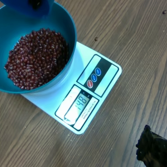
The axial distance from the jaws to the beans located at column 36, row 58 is 19.0 centimetres.
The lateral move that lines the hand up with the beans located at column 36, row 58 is 5.9 centimetres to the left.
